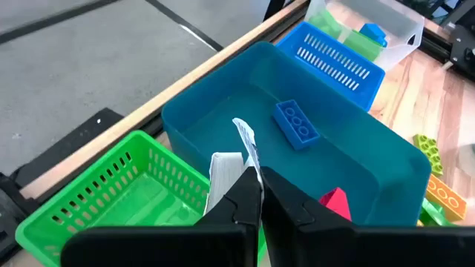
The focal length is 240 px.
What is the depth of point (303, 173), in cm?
30.3
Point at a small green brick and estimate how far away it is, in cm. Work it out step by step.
Position in the image: (426, 144)
Edge pixels: (419, 135), (442, 170)
Span in the image = √((442 − 419)² + (170 − 135)²) = 42 px
Actual span ≈ 6.0 cm
Depth = focal length × actual span / span in the image = 240 × 6.0 / 42 = 34.3 cm
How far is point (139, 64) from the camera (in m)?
1.435
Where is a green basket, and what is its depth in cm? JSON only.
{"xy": [139, 188], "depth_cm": 23.9}
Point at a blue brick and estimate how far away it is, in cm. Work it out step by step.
Position in the image: (302, 136)
Edge pixels: (279, 103), (309, 145)
Span in the image = √((309 − 279)² + (145 − 103)²) = 52 px
Actual span ≈ 6.8 cm
Depth = focal length × actual span / span in the image = 240 × 6.8 / 52 = 31.4 cm
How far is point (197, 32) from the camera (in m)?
1.713
